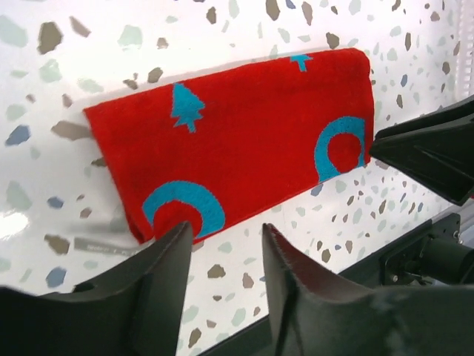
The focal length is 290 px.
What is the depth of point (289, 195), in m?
0.277
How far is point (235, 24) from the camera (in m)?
0.240
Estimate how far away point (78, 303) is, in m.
0.042
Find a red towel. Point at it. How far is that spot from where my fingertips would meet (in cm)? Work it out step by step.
Where the fingertips would meet: pixel (225, 228), depth ≈ 14.8 cm
Red towel: pixel (208, 151), depth ≈ 23.1 cm
Forward = object depth - fingertip depth = 23.1 - 14.8 = 8.3 cm
Right of the fingertips ≈ -1.8 cm
Down from the fingertips ≈ -4.7 cm
Straight-line distance = sqrt(forward^2 + right^2 + down^2) = sqrt(8.3^2 + (-1.8)^2 + (-4.7)^2) = 9.7 cm
